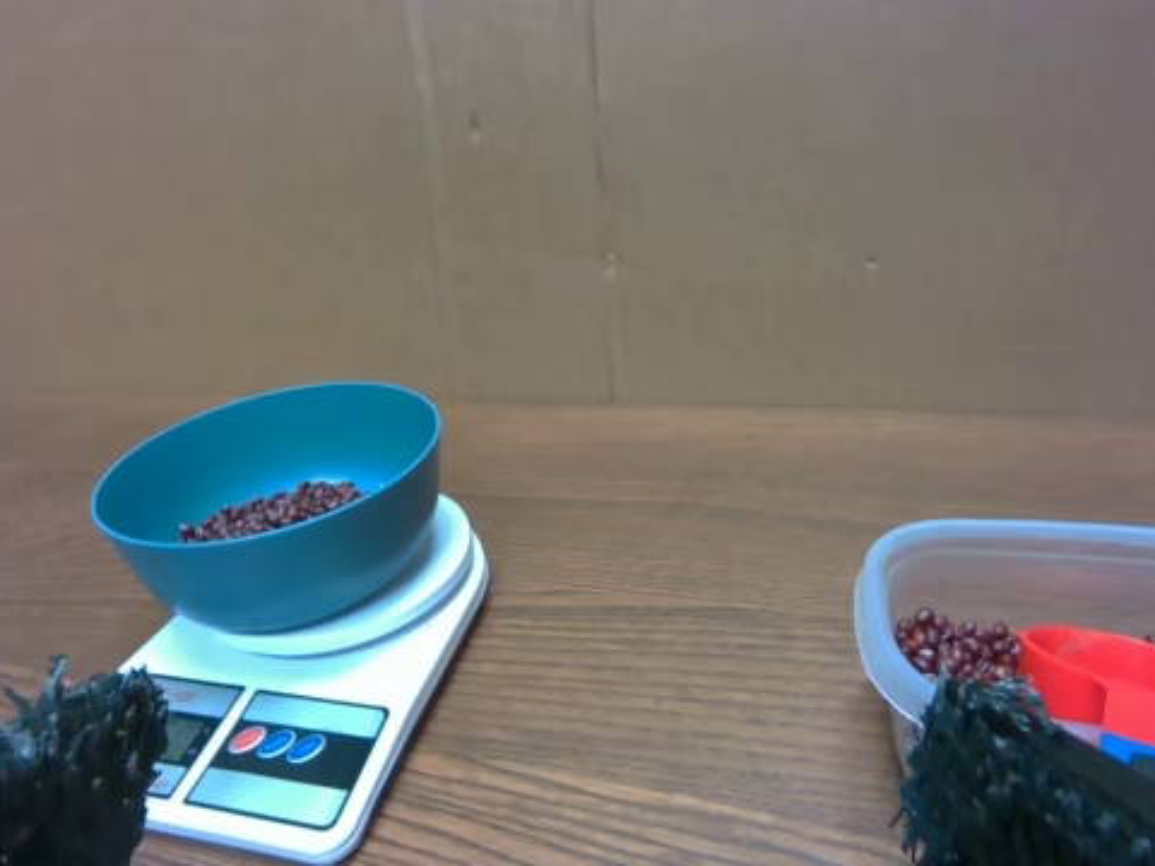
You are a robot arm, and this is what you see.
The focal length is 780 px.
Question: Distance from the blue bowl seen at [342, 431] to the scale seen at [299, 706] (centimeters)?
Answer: 17.9 centimeters

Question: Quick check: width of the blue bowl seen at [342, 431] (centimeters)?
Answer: 13.6 centimeters

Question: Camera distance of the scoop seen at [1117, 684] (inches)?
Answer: 9.5 inches

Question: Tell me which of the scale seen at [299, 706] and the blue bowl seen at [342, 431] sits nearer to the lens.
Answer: The scale

